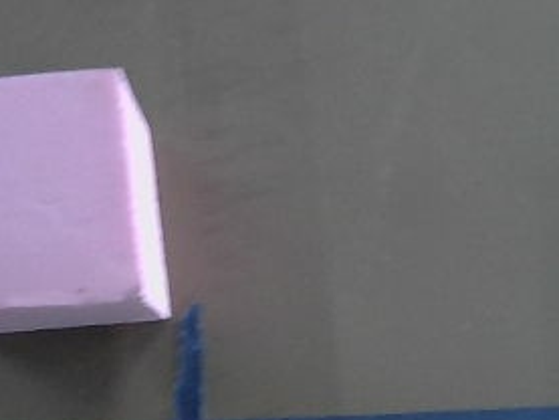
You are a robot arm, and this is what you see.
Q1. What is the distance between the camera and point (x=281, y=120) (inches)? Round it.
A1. About 12 in

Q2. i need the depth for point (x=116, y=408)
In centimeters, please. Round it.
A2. About 28 cm

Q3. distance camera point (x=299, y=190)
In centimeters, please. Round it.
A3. About 30 cm

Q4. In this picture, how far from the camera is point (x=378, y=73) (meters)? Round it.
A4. About 0.30 m

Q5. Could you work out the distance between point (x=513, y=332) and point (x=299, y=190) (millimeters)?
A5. About 79 mm

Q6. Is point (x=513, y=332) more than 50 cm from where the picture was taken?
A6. No

